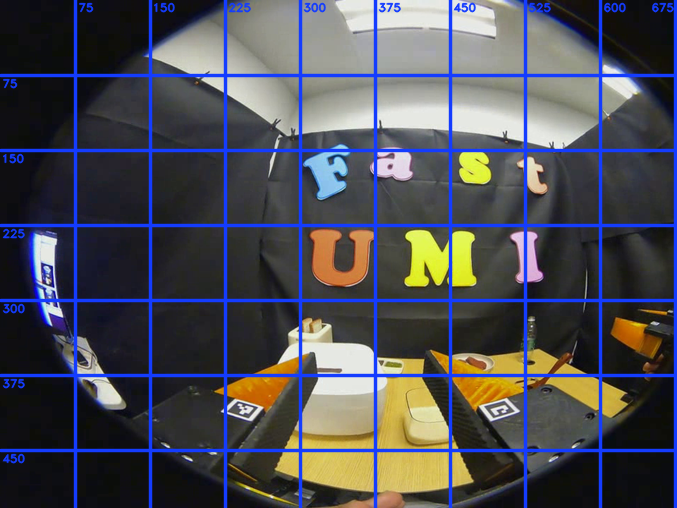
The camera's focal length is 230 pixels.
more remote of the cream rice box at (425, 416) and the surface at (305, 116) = surface at (305, 116)
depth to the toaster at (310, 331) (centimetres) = 76
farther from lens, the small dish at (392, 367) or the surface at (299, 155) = surface at (299, 155)
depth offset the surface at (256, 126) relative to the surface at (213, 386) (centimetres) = 27
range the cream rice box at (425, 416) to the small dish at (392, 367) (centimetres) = 34
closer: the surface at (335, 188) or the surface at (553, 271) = surface at (553, 271)
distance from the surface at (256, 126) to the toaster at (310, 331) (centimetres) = 116
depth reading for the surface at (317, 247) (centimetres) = 107
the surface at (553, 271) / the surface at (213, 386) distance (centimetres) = 163
